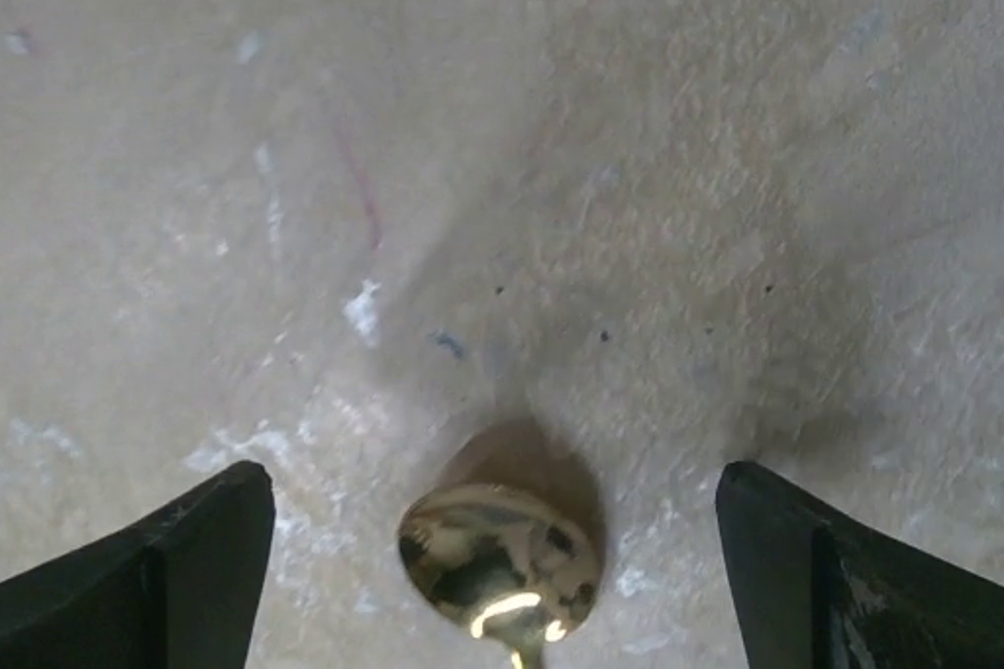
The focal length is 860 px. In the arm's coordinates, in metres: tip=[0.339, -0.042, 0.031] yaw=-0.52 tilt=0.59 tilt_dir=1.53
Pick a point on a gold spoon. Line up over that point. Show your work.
Gold spoon: pixel (502, 564)
Going straight down, the gripper lands at: (523, 437)
Error right in the image ~ 0.001 m
Error up in the image ~ -0.019 m
Image right, in the arm's axes = (cos(yaw), sin(yaw)) = (cos(-0.52), sin(-0.52)) = (0.868, -0.497)
Image up, in the arm's axes = (-sin(yaw), cos(yaw)) = (0.497, 0.868)
Move = error right * image right + error up * image up = 0.001 * (0.868, -0.497) + (-0.019) * (0.497, 0.868) = (-0.009, -0.017) m
New position = tip + move = (0.339, -0.042) + (-0.009, -0.017) = (0.330, -0.059) m
Distance to move = sqrt((-0.009)**2 + (-0.017)**2) = 0.019 m
Lined up already (within 0.02 m)? 0.019 < 0.02, so yes
